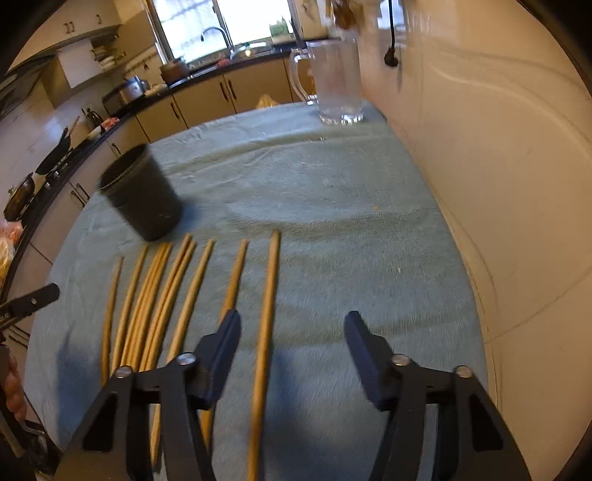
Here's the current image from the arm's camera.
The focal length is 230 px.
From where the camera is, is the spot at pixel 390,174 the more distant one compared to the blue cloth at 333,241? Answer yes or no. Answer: Yes.
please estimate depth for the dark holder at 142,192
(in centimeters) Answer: Around 20 cm.
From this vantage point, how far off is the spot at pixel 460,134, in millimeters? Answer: Around 249 mm.
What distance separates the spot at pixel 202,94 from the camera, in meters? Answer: Around 1.07 m.
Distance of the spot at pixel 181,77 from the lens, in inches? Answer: Around 47 in.
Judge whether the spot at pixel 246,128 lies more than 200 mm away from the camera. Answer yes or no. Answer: Yes.
